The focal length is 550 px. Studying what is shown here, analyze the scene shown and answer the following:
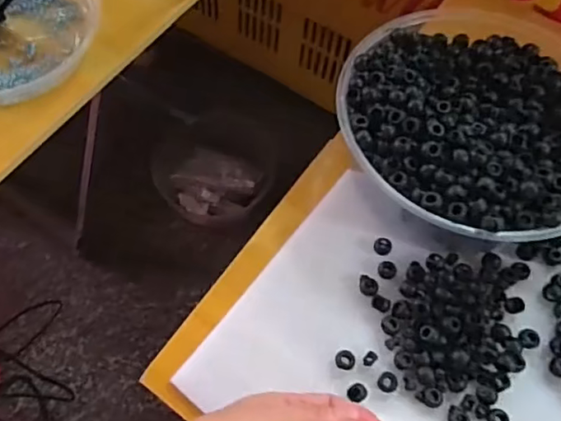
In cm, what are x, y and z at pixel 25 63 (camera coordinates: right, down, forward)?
(-28.9, -16.6, 59.0)

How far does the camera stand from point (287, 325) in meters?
0.507

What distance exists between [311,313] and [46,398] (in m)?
0.789

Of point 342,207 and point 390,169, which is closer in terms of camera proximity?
point 390,169

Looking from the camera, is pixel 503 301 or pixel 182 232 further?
pixel 182 232

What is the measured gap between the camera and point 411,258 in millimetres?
539

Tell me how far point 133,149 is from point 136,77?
193mm

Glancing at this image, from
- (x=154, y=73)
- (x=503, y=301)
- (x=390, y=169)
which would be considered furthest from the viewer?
(x=154, y=73)

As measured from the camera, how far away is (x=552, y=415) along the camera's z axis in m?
0.485

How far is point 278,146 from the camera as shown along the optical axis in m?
1.311

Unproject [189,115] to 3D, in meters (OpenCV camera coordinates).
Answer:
(-0.229, -0.233, 1.320)

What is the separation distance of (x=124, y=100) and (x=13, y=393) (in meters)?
0.678

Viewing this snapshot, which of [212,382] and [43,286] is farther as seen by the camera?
[43,286]

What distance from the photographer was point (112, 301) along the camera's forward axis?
1148mm

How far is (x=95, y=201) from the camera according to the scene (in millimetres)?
1226

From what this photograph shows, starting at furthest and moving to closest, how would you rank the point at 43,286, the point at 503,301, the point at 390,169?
the point at 43,286 > the point at 503,301 > the point at 390,169

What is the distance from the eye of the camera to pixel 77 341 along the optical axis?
3.667ft

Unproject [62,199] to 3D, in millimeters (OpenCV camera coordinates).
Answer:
(-552, -28, 1330)

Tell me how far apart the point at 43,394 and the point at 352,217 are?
2.713ft

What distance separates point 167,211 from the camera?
3.954ft

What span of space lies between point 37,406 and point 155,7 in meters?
0.828

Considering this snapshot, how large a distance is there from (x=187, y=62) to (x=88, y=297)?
2.017 ft

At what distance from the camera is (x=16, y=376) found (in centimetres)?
107.9
